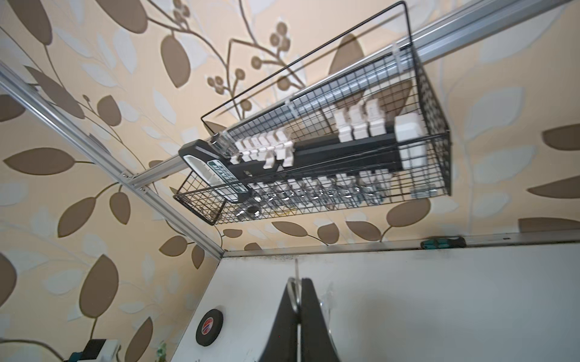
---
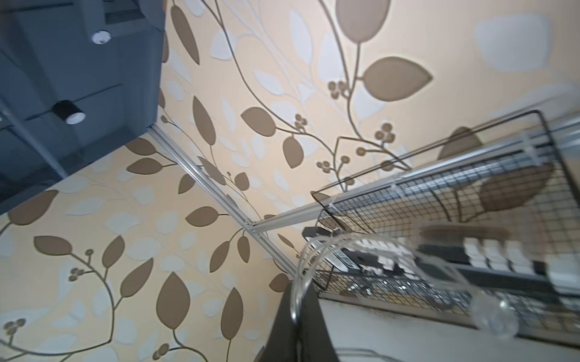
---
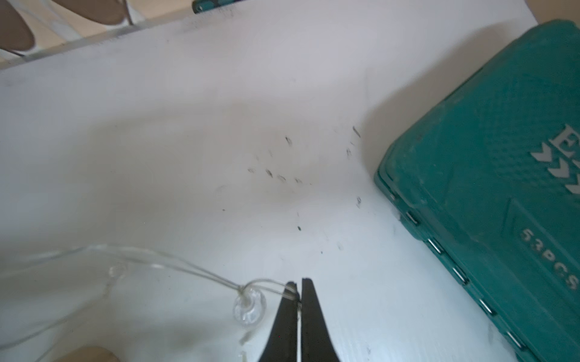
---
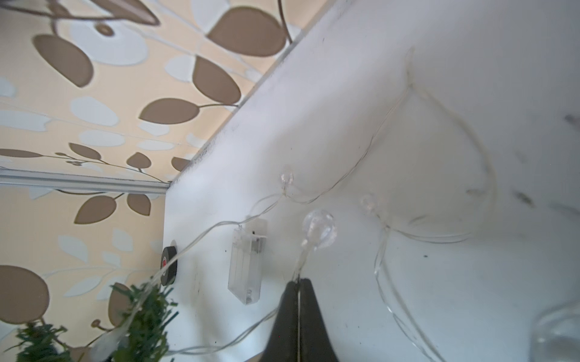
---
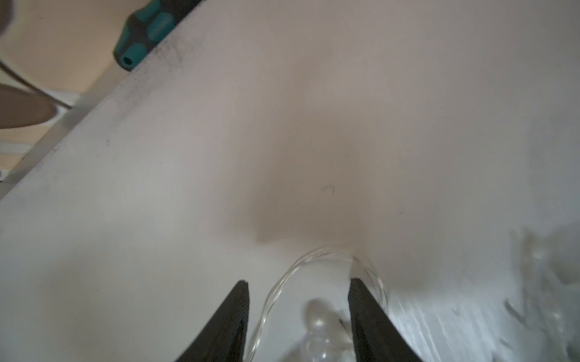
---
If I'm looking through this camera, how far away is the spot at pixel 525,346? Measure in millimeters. approximately 85 millimeters
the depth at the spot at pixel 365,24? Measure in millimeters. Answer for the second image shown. approximately 275 millimeters
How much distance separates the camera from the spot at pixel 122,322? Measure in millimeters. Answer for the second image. approximately 581 millimeters
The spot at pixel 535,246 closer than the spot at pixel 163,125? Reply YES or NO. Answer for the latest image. YES
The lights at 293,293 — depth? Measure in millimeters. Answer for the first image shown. approximately 84 millimeters
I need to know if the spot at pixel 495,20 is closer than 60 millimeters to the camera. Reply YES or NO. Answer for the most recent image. NO
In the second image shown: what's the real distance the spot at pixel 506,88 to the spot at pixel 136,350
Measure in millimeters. approximately 971 millimeters
